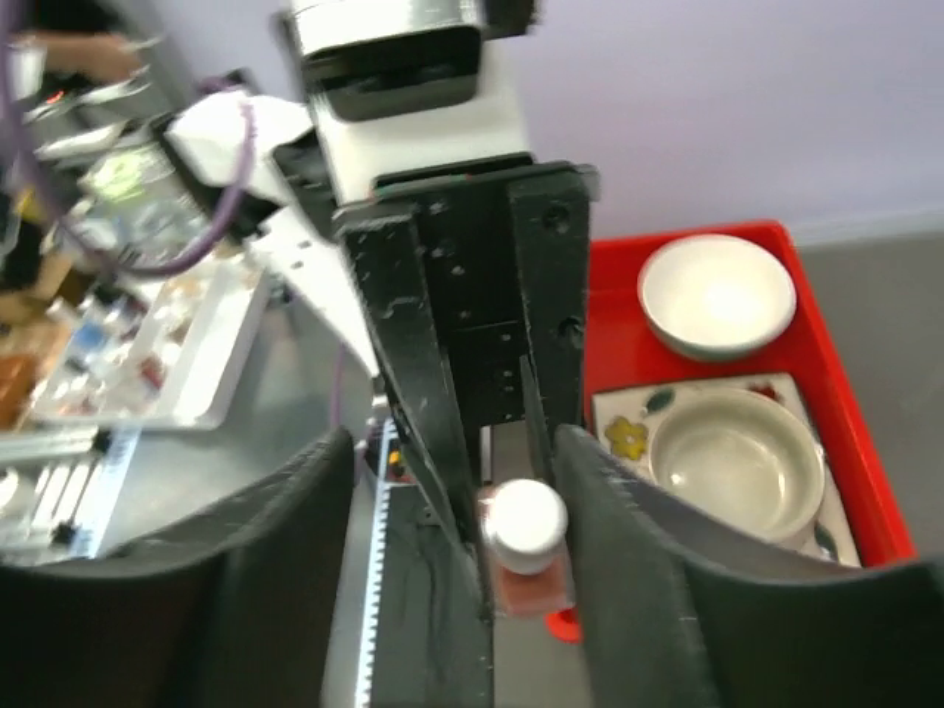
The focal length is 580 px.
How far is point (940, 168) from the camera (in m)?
0.709
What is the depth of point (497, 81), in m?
0.164
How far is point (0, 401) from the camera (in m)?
0.771
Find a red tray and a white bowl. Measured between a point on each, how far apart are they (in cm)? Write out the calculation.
Red tray: pixel (627, 357), depth ≈ 67.5 cm
White bowl: pixel (716, 295), depth ≈ 62.5 cm
Difference in the image plane ≈ 10.7 cm
Depth difference = 67.5 - 62.5 = 5.0 cm
Total distance = sqrt(difference in the image plane^2 + depth difference^2) = sqrt(10.7^2 + 5.0^2) = 11.8 cm
